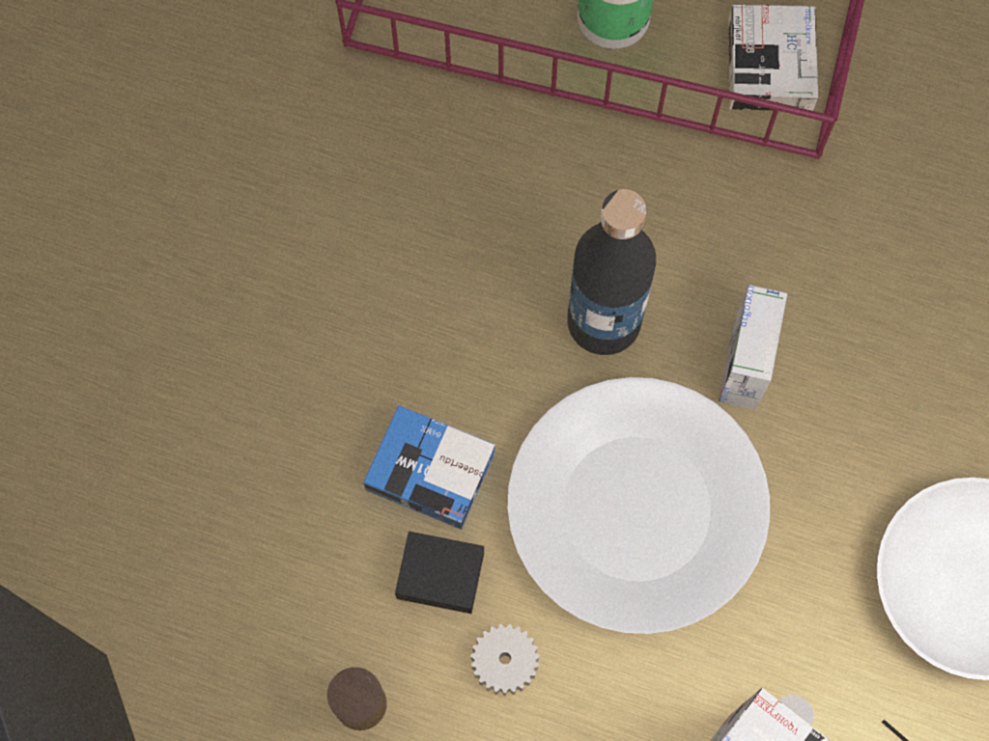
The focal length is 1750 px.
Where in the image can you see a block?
(439,572)

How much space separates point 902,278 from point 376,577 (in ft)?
1.600

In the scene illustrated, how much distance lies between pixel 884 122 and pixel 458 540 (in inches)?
19.88

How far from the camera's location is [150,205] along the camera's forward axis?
1.437 m

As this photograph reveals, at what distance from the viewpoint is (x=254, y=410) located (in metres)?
1.385

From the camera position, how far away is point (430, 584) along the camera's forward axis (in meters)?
1.317

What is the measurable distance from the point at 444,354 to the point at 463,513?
0.140 m

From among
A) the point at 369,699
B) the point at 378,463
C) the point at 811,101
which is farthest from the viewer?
the point at 811,101

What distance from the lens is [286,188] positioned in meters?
1.442

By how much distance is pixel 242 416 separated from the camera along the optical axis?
1384 mm

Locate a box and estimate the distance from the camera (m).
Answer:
(752, 347), 1.315 m

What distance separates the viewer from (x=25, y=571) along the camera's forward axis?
1347 millimetres

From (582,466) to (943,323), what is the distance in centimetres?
31.5

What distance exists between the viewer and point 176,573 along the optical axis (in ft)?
4.418

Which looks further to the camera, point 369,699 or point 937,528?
point 937,528

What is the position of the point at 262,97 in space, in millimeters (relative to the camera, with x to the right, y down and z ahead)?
(-195, -229, 1466)

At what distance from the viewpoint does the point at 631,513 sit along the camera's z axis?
1.356 meters

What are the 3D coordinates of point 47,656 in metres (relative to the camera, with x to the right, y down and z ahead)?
(-0.252, 0.162, 0.988)
